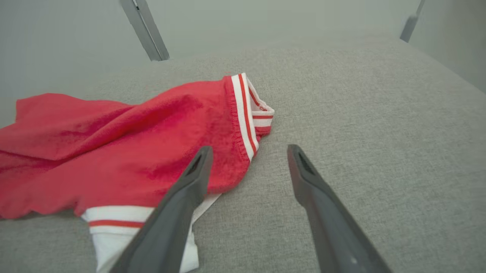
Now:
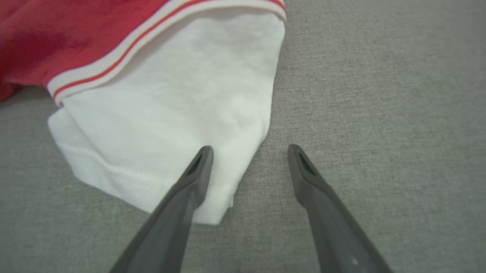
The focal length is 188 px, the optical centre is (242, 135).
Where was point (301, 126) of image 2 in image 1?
[276, 238]
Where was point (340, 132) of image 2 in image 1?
[304, 242]
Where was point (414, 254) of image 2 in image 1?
out of view
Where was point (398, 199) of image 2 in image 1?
out of view
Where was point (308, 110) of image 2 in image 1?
[280, 223]
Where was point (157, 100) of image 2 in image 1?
hidden
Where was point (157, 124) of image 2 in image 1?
hidden
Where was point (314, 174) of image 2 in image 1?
on the gripper
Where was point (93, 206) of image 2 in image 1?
out of view
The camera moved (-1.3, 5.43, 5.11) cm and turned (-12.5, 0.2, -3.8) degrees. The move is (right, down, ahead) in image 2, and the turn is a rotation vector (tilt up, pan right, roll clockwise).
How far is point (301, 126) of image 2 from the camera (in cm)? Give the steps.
In image 1: (276, 238)
Lens distortion: small
With the camera's turn undone = (276, 238) rotated by (12.5, -0.2, 3.8) degrees = (267, 191)
Shift in y = 191 - 126 = 65 px
Pixels from centre = 191 - 135 = 56 px
Depth = (focal length * move down - pixels from centre * move ahead) / shift = (188 * 5.43 - 56 * 5.11) / 65 = (1020.84 - 286.16) / 65 = 734.68 / 65 = 11.3 cm
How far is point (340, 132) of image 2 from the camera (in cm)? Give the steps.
In image 1: (304, 242)
Lens distortion: small
With the camera's turn undone = (304, 242) rotated by (12.5, -0.2, 3.8) degrees = (292, 196)
Shift in y = 196 - 132 = 64 px
Pixels from centre = 196 - 135 = 61 px
Depth = (focal length * move down - pixels from centre * move ahead) / shift = (188 * 5.43 - 61 * 5.11) / 64 = (1020.84 - 311.71) / 64 = 709.13 / 64 = 11.1 cm
